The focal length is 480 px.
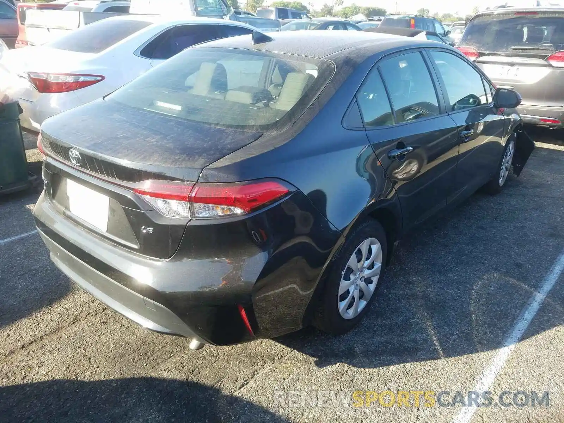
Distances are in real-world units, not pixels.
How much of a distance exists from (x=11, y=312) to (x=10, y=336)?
248mm

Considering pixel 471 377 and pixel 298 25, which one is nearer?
pixel 471 377

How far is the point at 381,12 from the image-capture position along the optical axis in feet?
251

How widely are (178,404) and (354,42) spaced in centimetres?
229

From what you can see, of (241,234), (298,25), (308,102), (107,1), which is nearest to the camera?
(241,234)

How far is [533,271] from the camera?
11.6ft

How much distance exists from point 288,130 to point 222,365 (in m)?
1.28

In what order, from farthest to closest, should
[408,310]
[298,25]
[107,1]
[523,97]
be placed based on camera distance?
[298,25], [107,1], [523,97], [408,310]

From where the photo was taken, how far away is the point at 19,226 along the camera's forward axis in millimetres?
4059

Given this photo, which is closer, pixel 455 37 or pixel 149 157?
pixel 149 157

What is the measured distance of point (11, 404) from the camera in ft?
7.45

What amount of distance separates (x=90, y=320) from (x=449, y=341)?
2123 mm

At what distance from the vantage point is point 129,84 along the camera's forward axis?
300 cm

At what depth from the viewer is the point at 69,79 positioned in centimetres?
484

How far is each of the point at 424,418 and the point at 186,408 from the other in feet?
3.69

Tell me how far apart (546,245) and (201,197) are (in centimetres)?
321

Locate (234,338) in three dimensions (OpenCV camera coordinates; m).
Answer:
(-0.22, 0.58, 2.20)

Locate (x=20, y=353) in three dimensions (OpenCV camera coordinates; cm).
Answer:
(-142, 77, 260)

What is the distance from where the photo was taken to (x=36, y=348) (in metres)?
2.64

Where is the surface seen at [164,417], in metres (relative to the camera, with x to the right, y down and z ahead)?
(-0.54, 0.95, 2.22)

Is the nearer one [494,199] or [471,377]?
[471,377]

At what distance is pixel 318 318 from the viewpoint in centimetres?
258

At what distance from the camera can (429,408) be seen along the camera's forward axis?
7.65ft
